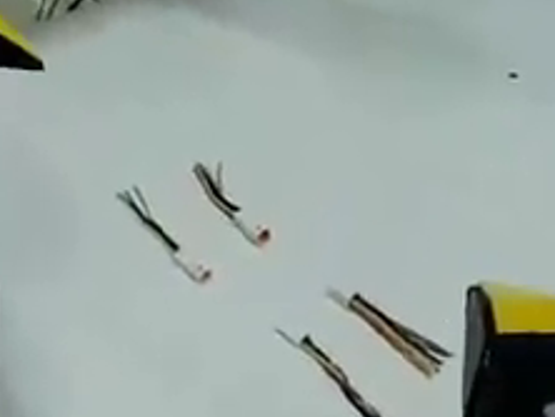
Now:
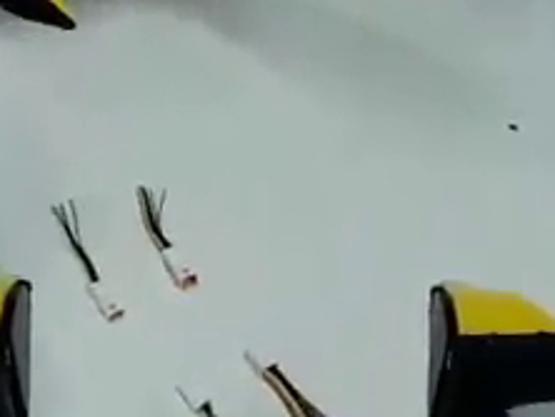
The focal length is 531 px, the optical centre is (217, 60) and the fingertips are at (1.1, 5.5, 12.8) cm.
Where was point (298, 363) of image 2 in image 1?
[376, 291]
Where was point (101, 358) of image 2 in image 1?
[197, 315]
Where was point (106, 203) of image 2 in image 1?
[167, 182]
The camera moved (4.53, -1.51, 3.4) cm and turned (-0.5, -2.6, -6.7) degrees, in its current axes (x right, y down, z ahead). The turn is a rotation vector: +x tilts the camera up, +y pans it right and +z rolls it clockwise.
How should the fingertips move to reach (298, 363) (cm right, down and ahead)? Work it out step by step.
In image 1: (376, 291)
Lens distortion: noticeable, but triangulation still works here
With the camera's turn undone = (376, 291) rotated by (0.5, 2.6, 6.7) degrees = (374, 307)
Shift in x = 374 − 298 = 76 px
Pixels from centre = 374 − 217 = 157 px
Depth = (focal length × move right − pixels from centre × move ahead) / shift = (531 × 4.53 − 157 × 3.4) / 76 = (2405.43 − 533.8) / 76 = 1871.63 / 76 = 24.6 cm
Right of the camera ≈ 4.3 cm
Down from the camera ≈ 16.1 cm
From the fingertips = (right, down, depth) − fingertips = (4.3, 16.1, 24.6) − (1.1, 5.5, 12.8) = (3.2, 10.6, 11.8) cm
Is that point where the fingertips would close? no
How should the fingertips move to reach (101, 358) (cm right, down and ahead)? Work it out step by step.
In image 1: (197, 315)
Lens distortion: too large to triangulate
Depth by eye ≈ 23.4 cm
Right of the camera ≈ -5.9 cm
Down from the camera ≈ 15.1 cm
From the fingertips = (right, down, depth) − fingertips = (-5.9, 15.1, 23.4) − (1.1, 5.5, 12.8) = (-7.0, 9.6, 10.6) cm
Is that point where the fingertips would close? no
